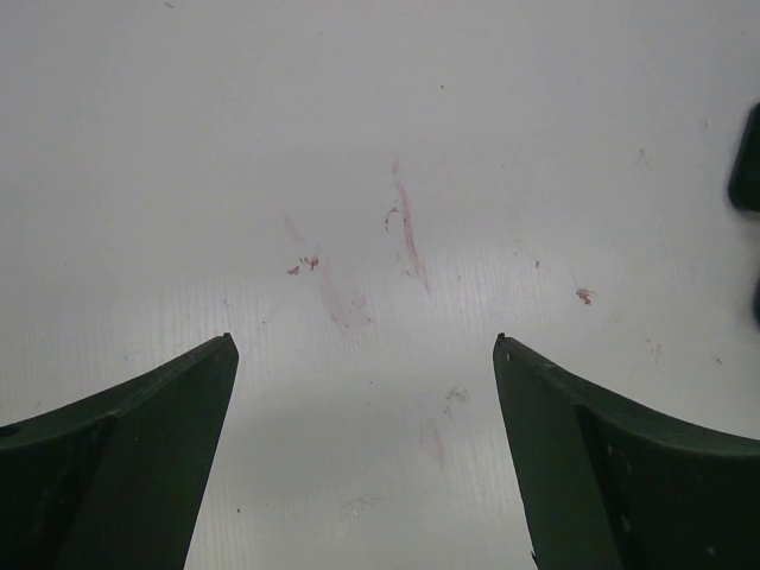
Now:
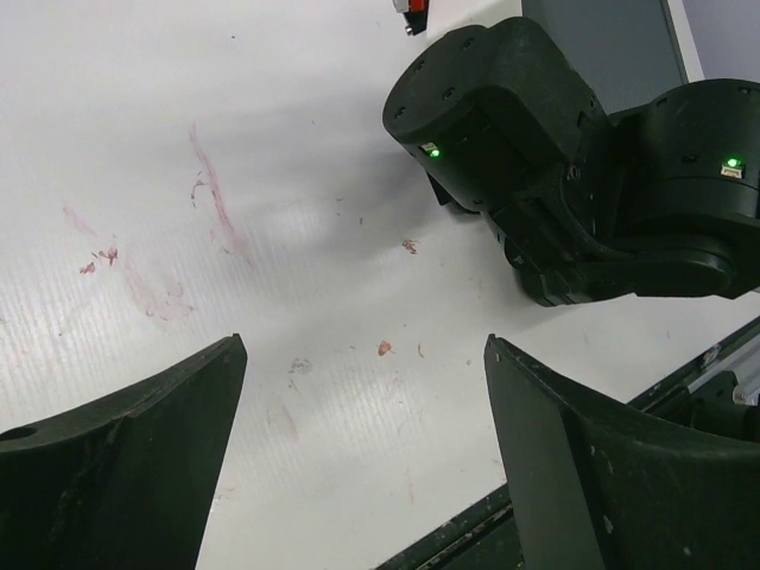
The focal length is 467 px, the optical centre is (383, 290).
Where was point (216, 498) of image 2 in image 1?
[361, 502]
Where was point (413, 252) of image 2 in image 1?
[588, 302]
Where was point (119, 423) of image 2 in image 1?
on the gripper
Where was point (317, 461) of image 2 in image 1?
[460, 494]
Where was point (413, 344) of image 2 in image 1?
hidden
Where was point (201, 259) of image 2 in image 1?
[385, 277]
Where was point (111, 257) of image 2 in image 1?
[312, 264]
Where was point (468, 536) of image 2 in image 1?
out of view
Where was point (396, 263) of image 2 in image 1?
[567, 310]
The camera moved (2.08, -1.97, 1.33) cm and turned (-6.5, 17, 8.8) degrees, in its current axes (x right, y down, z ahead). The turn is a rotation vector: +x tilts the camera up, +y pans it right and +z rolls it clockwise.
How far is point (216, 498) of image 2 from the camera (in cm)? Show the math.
Same point in image 1: (361, 502)
Lens distortion: small
With the camera's turn undone = (361, 502) rotated by (6.5, -17, -8.8) degrees = (251, 461)
Disparity in y = 461 − 498 = -37 px
Pixels from centre = 461 − 290 = 171 px
Depth = (focal length × move down − pixels from centre × move ahead) ÷ disparity = (467 × (-1.97) − 171 × 1.33) ÷ (-37) = (-919.99 − 227.43) ÷ (-37) = -1147.42 ÷ (-37) = 31.0 cm
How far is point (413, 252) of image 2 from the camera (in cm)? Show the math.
Same point in image 1: (588, 302)
Lens distortion: small
With the camera's turn undone = (588, 302) rotated by (6.5, -17, -8.8) degrees = (435, 231)
Disparity in x = 435 − 413 = 22 px
Pixels from centre = 435 − 383 = 52 px
Depth = (focal length × move right − pixels from centre × move ahead) ÷ disparity = (467 × 2.08 − 52 × 1.33) ÷ 22 = (971.36 − 69.16) ÷ 22 = 902.2 ÷ 22 = 41.0 cm
